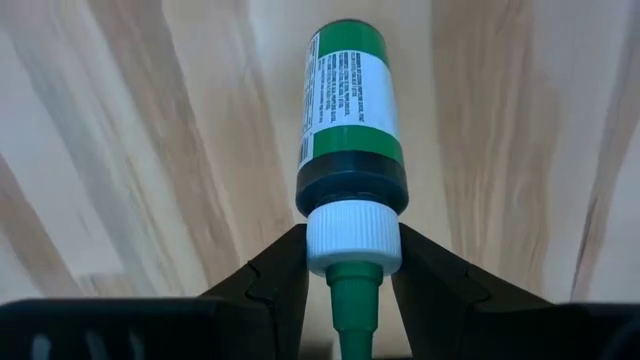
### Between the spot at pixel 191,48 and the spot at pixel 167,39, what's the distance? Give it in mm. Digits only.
13

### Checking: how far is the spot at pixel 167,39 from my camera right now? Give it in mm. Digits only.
166

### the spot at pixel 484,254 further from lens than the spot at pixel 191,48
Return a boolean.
true

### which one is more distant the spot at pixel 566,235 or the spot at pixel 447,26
spot at pixel 566,235

